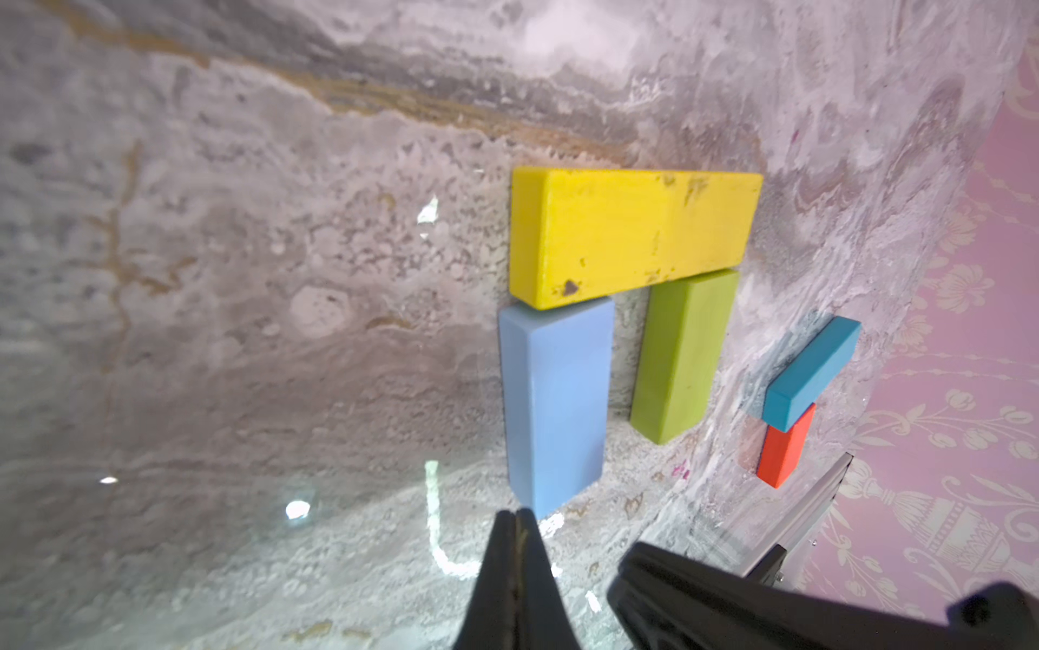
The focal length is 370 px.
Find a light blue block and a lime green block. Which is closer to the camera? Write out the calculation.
Light blue block: at (553, 400), depth ≈ 9.5 cm
Lime green block: at (679, 354), depth ≈ 12.5 cm
Depths: 9.5 < 12.5
Answer: light blue block
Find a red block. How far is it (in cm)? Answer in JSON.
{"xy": [784, 448], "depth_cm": 25.0}
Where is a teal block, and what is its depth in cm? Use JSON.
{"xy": [813, 371], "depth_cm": 22.9}
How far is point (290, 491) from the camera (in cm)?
8.0
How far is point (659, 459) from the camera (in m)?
0.176
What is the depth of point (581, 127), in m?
0.091
